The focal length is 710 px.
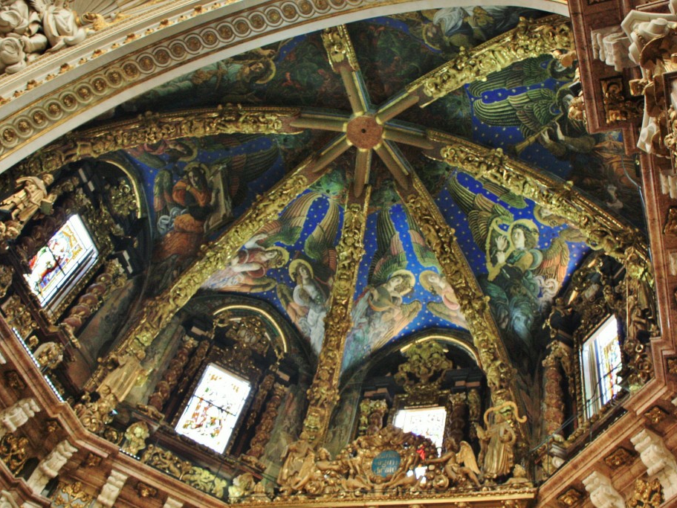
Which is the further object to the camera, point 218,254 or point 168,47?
point 218,254

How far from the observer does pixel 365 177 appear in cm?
1314

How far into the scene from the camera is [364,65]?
11.9 metres

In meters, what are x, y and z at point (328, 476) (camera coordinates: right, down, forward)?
(-0.15, 3.36, 10.68)

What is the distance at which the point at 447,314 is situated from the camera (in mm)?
14037

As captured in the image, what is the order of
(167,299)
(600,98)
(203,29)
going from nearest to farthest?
(600,98)
(203,29)
(167,299)

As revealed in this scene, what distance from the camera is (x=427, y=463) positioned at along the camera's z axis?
1019 centimetres

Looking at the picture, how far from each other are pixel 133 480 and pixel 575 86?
29.4ft

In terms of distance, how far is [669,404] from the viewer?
7.34 metres

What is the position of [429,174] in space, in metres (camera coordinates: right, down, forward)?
(1.70, -1.49, 13.21)

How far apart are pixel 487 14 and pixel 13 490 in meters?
9.29

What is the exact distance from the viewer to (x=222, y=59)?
1022 cm

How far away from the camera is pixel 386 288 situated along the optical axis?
1421 cm

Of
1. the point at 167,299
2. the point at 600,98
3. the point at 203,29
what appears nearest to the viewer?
the point at 600,98

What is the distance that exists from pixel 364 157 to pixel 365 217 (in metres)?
1.13

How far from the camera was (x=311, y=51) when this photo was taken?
462 inches

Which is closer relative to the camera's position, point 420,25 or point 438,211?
point 420,25

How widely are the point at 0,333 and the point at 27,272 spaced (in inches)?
50.6

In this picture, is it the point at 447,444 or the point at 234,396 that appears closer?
the point at 447,444

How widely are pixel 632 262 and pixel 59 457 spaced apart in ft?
27.2

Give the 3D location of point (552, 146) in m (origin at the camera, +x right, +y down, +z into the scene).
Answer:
(3.53, -1.78, 11.60)

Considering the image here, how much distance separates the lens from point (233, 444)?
12.5 meters

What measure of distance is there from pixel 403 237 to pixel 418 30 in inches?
166
